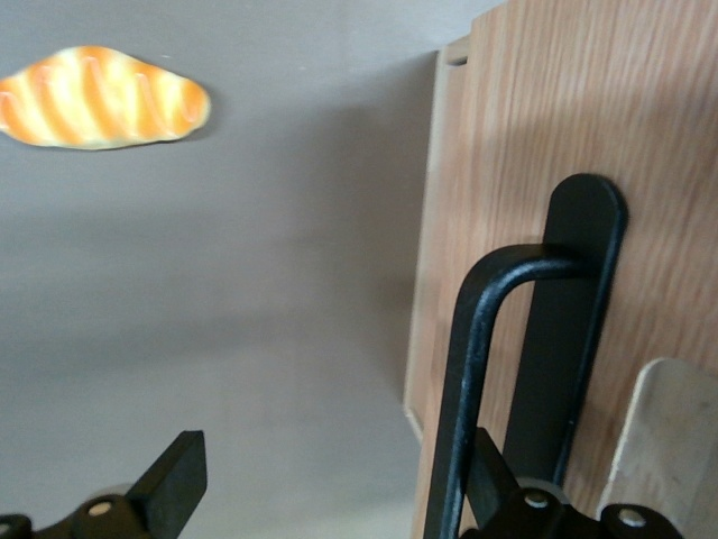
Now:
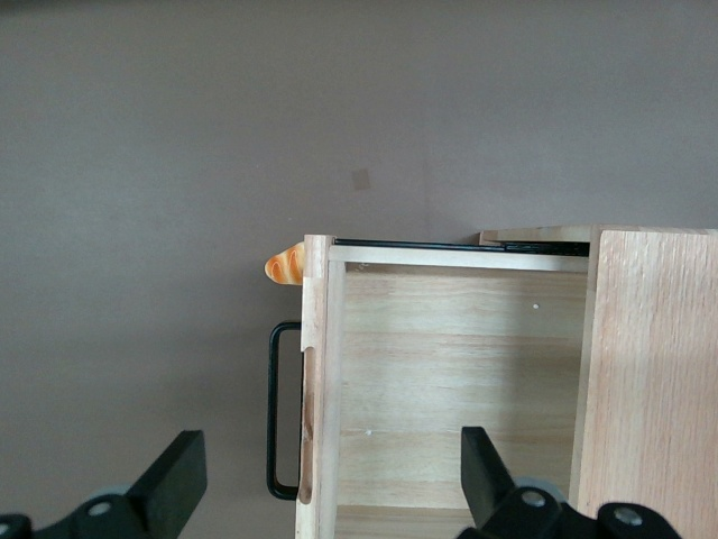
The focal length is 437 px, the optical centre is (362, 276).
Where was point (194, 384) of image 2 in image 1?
out of view
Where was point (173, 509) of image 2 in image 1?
on the gripper
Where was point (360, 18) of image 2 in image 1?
out of view
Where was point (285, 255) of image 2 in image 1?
[25, 79]
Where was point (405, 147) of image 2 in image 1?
out of view
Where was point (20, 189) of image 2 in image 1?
out of view
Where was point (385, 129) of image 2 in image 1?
out of view
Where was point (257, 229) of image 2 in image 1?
out of view
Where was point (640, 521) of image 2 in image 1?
on the gripper
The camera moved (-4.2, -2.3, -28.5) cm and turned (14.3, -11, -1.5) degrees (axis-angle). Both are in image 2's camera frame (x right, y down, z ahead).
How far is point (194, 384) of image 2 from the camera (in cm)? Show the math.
Same point in image 1: out of view, so can't triangulate
Depth by eye: about 65.4 cm
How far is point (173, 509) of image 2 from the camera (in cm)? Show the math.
Same point in image 1: it moves with the camera, so can't triangulate
Depth by eye: about 12.3 cm
